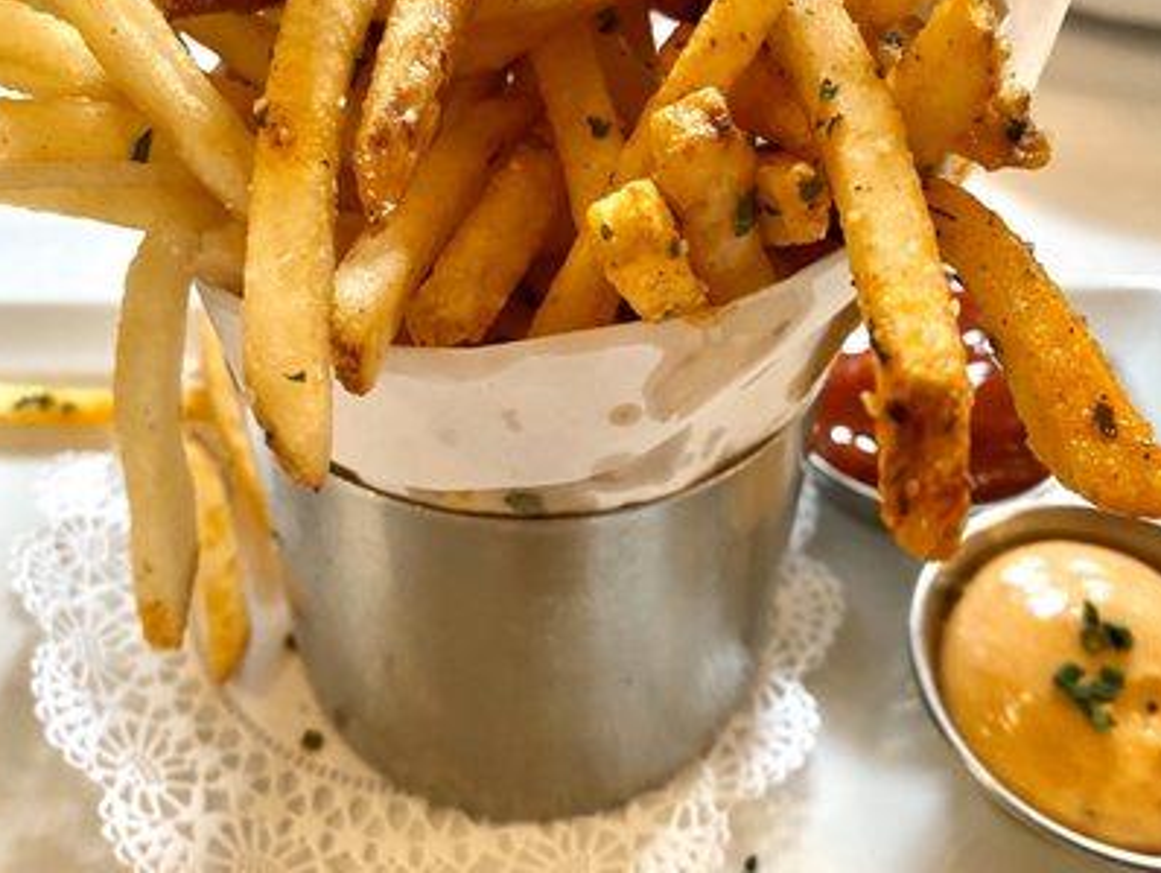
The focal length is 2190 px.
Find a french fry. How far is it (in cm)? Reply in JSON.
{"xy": [319, 141], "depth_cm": 29.1}
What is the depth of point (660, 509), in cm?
33.7
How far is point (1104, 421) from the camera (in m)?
0.284
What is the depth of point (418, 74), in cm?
28.6
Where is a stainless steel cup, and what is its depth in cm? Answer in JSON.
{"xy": [538, 635], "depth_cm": 34.9}
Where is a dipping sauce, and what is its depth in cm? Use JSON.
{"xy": [1098, 693], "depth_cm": 35.8}
